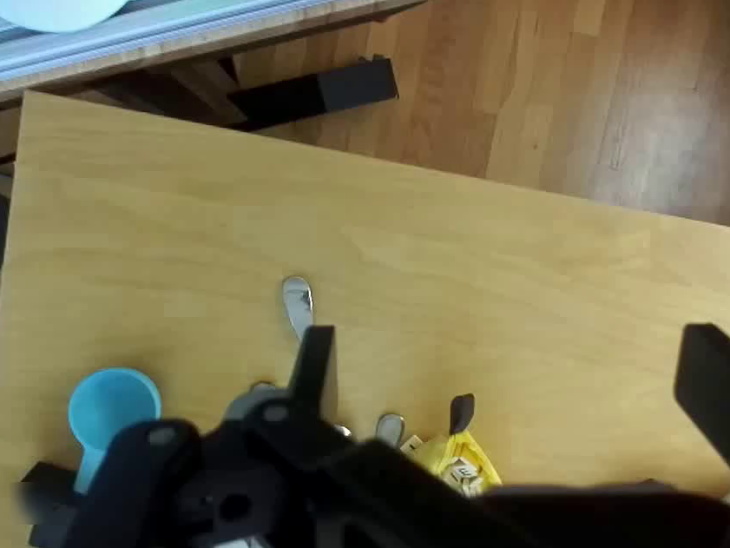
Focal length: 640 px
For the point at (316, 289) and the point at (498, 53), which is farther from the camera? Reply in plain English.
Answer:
Looks like the point at (498, 53).
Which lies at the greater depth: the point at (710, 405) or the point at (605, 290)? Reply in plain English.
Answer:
The point at (605, 290), I'd say.
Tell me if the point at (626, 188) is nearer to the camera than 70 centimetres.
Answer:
no
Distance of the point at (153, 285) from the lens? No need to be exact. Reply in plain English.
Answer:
It's about 56 centimetres away.
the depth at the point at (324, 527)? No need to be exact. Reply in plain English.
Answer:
10 centimetres or so.
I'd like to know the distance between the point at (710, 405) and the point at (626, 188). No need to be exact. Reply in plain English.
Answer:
It comes to 127 centimetres.
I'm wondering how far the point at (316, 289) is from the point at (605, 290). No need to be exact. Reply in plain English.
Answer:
About 26 centimetres, straight-line.
